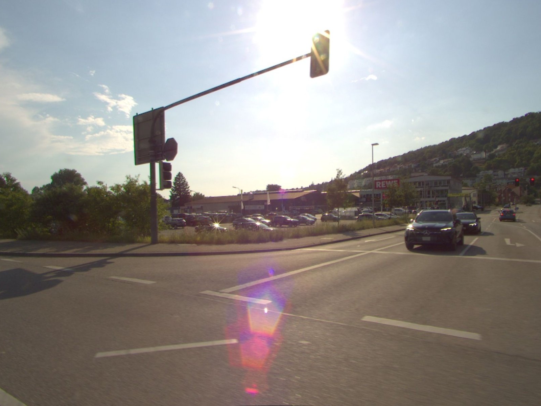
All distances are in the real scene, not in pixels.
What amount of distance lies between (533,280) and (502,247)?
873 cm

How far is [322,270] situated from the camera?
28.8 ft

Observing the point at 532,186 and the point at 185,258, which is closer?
the point at 185,258

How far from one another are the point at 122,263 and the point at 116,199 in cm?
818

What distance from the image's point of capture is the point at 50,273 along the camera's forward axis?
8.14 metres

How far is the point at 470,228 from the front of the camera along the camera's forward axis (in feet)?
71.9

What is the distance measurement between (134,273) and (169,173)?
6.64m

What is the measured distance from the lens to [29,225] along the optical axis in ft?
62.1

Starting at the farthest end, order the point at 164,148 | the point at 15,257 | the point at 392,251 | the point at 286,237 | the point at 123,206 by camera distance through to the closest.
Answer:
1. the point at 286,237
2. the point at 123,206
3. the point at 164,148
4. the point at 392,251
5. the point at 15,257

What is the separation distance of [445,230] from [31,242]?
54.9 feet

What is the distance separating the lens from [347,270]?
28.5 ft

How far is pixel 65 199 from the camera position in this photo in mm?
16048

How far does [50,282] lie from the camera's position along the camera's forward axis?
705cm

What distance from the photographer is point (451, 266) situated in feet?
30.3

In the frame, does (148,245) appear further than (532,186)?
No

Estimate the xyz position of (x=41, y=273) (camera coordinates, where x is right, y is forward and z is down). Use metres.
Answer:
(-5.60, 8.14, 1.65)

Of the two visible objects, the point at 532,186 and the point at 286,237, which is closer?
the point at 286,237

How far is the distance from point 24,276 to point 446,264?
11081mm

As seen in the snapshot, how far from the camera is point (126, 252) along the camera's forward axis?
11.6 metres

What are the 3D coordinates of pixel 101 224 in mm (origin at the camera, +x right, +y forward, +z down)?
(-8382, 16536, 1020)

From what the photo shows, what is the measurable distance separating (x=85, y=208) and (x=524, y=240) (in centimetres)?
2382

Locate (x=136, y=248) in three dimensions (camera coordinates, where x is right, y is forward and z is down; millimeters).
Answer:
(-4981, 12412, 1648)

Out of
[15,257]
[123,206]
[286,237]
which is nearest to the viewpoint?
[15,257]
